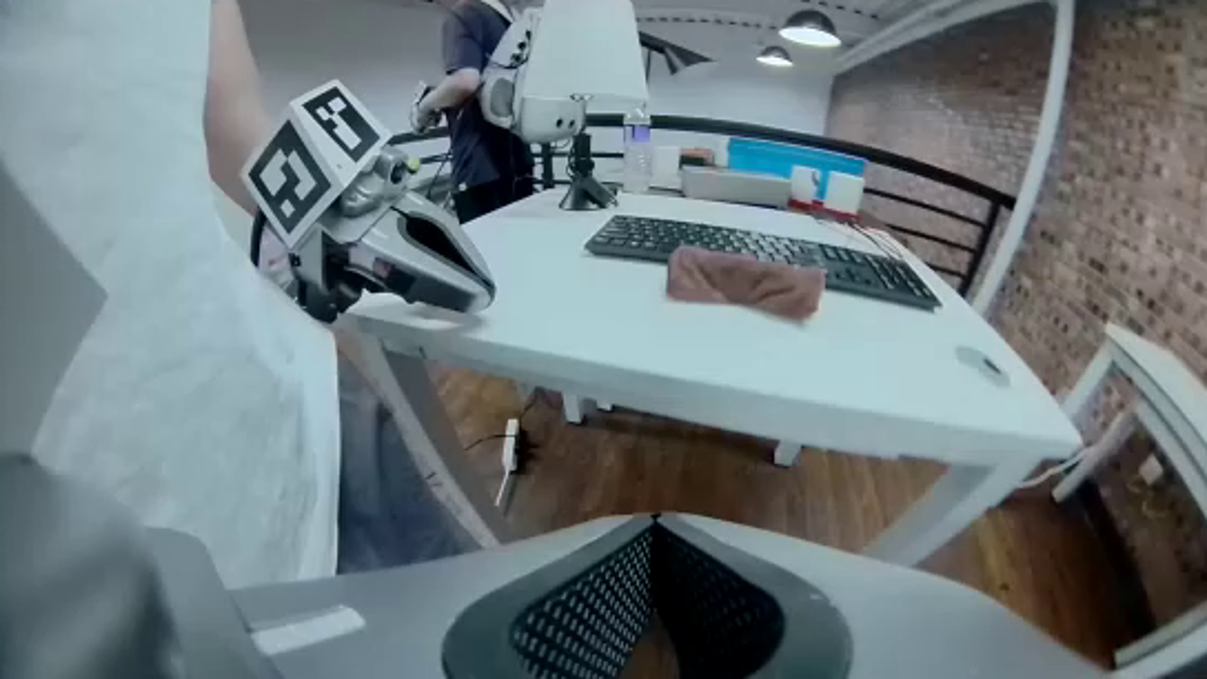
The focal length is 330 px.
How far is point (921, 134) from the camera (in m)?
2.320
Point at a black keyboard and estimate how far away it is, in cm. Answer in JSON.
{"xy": [642, 238], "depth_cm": 40.0}
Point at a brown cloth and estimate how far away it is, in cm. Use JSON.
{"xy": [702, 274], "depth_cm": 30.9}
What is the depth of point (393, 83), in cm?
258.2
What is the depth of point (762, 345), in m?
0.259
